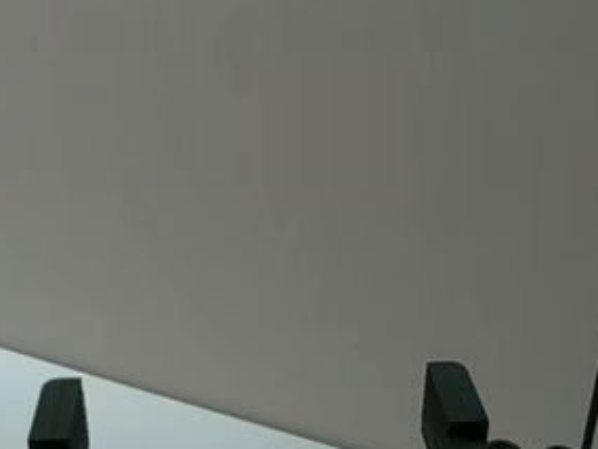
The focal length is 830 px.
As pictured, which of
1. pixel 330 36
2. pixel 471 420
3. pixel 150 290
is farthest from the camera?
pixel 150 290

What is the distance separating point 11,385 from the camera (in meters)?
0.51

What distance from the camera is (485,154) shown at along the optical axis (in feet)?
1.38

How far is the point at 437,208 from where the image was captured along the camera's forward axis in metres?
0.43

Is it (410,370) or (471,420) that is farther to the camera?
(410,370)

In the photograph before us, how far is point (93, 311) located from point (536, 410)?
268mm

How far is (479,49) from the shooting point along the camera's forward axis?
40.6 cm

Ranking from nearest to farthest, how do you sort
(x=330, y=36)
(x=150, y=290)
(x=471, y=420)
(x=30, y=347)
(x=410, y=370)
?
(x=471, y=420)
(x=330, y=36)
(x=410, y=370)
(x=150, y=290)
(x=30, y=347)

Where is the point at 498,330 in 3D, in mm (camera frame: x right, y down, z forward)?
(102, 54, 443)

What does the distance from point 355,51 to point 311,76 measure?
27 millimetres

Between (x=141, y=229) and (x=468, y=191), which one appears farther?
(x=141, y=229)

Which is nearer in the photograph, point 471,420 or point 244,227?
point 471,420

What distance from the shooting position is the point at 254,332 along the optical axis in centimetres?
49.0

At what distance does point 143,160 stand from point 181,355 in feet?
0.40

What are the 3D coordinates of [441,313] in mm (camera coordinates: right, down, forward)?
(75, 47, 451)

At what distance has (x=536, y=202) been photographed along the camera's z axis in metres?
0.42

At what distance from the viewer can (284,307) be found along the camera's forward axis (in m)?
0.48

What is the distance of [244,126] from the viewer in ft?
1.50

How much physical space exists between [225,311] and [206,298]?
1.4 centimetres

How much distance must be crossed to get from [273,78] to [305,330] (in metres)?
0.14

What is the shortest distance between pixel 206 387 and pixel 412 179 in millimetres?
185

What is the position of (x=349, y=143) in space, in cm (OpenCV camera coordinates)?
(2.6, -4.3, 44.0)

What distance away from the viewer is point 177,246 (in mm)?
491
